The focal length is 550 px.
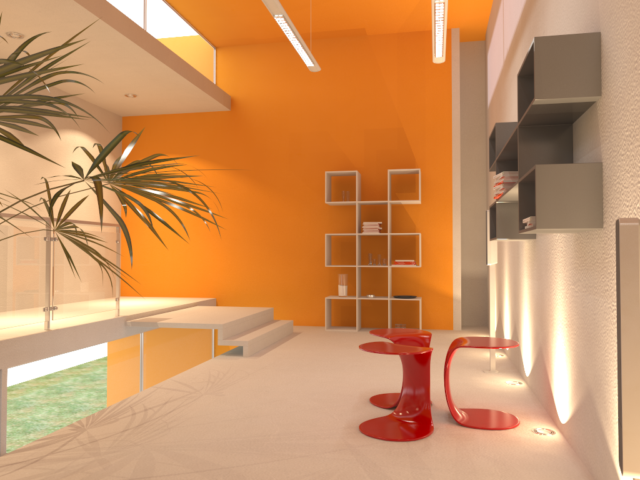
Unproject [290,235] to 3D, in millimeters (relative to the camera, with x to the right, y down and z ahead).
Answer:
(-400, -55, 7469)

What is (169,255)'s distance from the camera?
782cm

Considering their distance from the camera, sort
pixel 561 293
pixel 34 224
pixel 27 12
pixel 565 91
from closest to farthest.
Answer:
pixel 565 91 → pixel 561 293 → pixel 27 12 → pixel 34 224

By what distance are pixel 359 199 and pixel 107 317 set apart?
332 centimetres

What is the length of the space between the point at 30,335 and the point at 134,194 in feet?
13.3

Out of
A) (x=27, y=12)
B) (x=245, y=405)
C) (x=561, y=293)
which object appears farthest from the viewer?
(x=27, y=12)

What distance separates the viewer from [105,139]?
7.63 meters

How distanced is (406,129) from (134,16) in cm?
349

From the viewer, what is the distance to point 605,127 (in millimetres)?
2161

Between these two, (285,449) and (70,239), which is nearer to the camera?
(285,449)

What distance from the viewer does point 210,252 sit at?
7698 mm

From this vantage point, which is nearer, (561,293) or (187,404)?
(561,293)

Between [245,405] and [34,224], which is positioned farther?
[34,224]

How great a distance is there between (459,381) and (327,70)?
187 inches

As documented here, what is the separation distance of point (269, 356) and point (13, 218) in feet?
8.00

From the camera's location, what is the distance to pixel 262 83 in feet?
25.0

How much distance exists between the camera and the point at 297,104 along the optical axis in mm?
7497

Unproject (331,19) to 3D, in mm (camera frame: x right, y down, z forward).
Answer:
(143, -2718, 6837)

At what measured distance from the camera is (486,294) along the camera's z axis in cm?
741

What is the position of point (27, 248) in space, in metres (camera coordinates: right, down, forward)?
(-2.20, 0.06, 4.17)

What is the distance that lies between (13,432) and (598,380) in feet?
12.8

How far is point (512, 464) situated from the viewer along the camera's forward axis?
252 centimetres

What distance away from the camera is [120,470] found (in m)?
2.45
